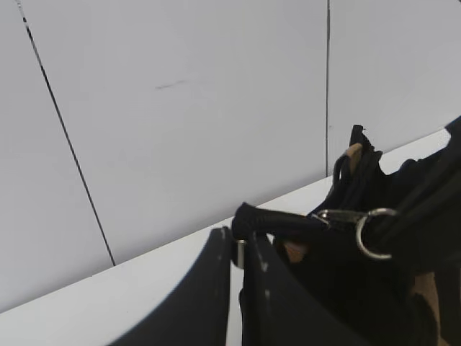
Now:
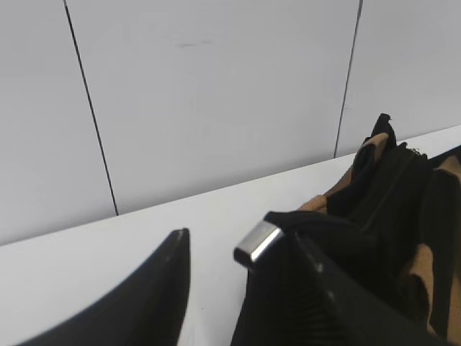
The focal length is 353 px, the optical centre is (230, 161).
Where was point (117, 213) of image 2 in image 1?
[114, 264]
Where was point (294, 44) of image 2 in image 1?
[268, 73]
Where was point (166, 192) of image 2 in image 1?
[161, 235]
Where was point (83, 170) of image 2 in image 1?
[74, 225]
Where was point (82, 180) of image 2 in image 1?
[74, 235]
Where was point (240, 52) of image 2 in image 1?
[216, 88]
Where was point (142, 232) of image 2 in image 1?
[141, 280]
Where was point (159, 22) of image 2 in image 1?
[132, 71]
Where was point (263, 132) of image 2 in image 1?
[251, 161]
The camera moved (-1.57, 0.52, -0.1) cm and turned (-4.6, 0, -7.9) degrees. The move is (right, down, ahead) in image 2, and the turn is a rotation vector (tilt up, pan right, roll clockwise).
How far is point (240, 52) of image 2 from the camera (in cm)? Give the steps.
Match in image 1: (216, 88)
Lens distortion: small
Without the rotation = (216, 88) rotated by (4.6, 0, 7.9) degrees = (228, 57)
Disparity in x = 228 − 240 = -12 px
Pixels from centre = 228 − 230 = -2 px
Depth = (focal length × move right − pixels from centre × move ahead) ÷ disparity = (353 × (-1.57) − (-2) × (-0.1)) ÷ (-12) = (-554.21 − 0.2) ÷ (-12) = -554.41 ÷ (-12) = 46.2 cm
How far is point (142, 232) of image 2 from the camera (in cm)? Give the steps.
Match in image 1: (141, 280)
Lens distortion: small
Without the rotation = (141, 280) rotated by (4.6, 0, 7.9) degrees = (130, 236)
Disparity in x = 130 − 142 = -12 px
Pixels from centre = 130 − 230 = -100 px
Depth = (focal length × move right − pixels from centre × move ahead) ÷ disparity = (353 × (-1.57) − (-100) × (-0.1)) ÷ (-12) = (-554.21 − 10) ÷ (-12) = -564.21 ÷ (-12) = 47.0 cm
